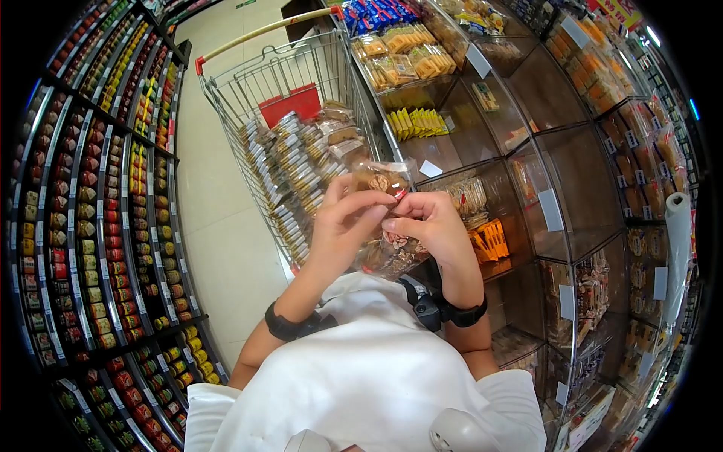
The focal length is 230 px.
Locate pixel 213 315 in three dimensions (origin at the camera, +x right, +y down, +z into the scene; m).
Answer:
(-1.009, 0.580, 1.287)

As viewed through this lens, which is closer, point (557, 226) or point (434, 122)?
point (557, 226)

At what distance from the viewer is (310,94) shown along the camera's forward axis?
0.744 m

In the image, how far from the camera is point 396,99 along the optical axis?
0.705m

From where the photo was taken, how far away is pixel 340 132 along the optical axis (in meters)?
0.693

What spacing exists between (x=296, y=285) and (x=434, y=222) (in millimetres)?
165

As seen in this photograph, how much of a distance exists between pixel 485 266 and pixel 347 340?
1.996ft

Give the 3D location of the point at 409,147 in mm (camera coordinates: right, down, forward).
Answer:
(179, -301, 785)

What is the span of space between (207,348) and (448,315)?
153.1 centimetres

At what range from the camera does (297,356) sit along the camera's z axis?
0.206 metres

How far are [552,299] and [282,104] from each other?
1097 millimetres

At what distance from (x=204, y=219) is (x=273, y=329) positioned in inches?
64.54

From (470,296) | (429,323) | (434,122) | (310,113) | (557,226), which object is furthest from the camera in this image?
(310,113)

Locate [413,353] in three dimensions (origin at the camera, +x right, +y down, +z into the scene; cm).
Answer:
(5.7, 12.8, 21.4)

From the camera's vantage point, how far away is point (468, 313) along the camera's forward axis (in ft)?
0.874

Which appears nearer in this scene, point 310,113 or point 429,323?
point 429,323

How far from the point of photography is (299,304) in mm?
254

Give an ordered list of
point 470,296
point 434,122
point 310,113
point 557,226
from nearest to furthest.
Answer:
point 470,296, point 557,226, point 434,122, point 310,113

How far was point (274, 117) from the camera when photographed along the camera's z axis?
0.768 m

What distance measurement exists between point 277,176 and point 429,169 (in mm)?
510

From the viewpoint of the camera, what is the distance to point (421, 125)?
723mm

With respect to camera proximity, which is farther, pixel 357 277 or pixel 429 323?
pixel 357 277

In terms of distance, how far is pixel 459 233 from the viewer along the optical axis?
226 mm
